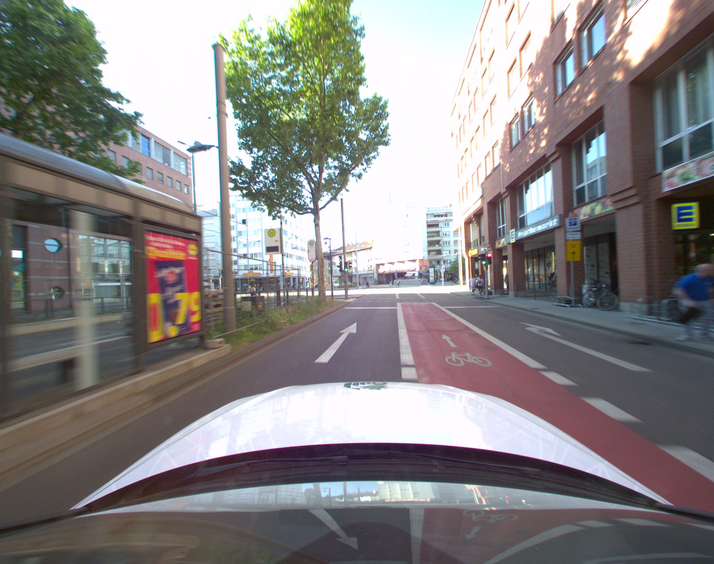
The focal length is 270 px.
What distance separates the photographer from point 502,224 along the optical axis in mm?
20910

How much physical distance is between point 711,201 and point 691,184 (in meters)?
2.09

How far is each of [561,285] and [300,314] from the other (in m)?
12.3

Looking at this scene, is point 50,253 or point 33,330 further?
point 50,253

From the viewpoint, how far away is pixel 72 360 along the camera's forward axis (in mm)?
3604

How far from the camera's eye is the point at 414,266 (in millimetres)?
77275

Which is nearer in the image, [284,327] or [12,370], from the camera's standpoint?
[12,370]

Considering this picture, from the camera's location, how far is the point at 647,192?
849cm

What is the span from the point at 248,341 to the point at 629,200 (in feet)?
41.2

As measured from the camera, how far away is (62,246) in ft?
76.3

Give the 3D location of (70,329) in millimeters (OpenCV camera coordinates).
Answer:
(-12214, 2018, 11200)

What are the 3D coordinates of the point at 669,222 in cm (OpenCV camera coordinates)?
(959, -179, 834)

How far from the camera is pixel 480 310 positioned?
12.5 m

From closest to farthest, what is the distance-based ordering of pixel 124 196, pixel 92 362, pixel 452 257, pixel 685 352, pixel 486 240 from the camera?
pixel 92 362 < pixel 124 196 < pixel 685 352 < pixel 486 240 < pixel 452 257

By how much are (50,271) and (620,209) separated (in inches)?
1471

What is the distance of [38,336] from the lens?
9.09 meters

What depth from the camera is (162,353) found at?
4.85m

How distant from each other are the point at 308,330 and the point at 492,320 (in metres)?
6.54

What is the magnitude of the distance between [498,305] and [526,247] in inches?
397

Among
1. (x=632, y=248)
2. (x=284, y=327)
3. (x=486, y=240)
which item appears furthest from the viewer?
(x=486, y=240)

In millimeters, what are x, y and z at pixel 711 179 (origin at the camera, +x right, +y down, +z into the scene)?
(8963, -2560, 6855)

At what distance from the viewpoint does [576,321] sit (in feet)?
28.7

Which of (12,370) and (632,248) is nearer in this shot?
(12,370)
